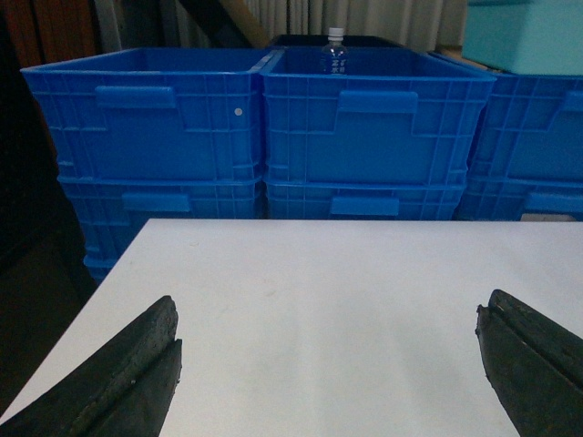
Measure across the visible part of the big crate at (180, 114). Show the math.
Real size: about 29.9 cm
Opposite edges: (44, 114), (260, 114)
Size in pixels = 260 - 44 = 216 px
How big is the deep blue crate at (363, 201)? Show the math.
Real size: about 29.9 cm
Opposite edges: (267, 200), (458, 203)
Size in pixels = sqrt((458 - 267)^2 + (203 - 200)^2) = 191 px
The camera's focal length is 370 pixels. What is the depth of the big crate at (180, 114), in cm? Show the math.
Depth = focal length * real size / size in pixels = 370 * 29.9 / 216 = 51.2 cm
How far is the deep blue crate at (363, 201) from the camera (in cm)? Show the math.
Depth = focal length * real size / size in pixels = 370 * 29.9 / 191 = 57.9 cm
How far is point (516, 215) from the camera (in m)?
0.62
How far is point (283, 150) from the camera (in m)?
0.54
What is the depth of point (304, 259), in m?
0.49
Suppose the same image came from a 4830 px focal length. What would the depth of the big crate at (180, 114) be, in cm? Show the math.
Depth = focal length * real size / size in pixels = 4830 * 29.9 / 216 = 668.6 cm
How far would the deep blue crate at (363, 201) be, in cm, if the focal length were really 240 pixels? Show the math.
Depth = focal length * real size / size in pixels = 240 * 29.9 / 191 = 37.6 cm
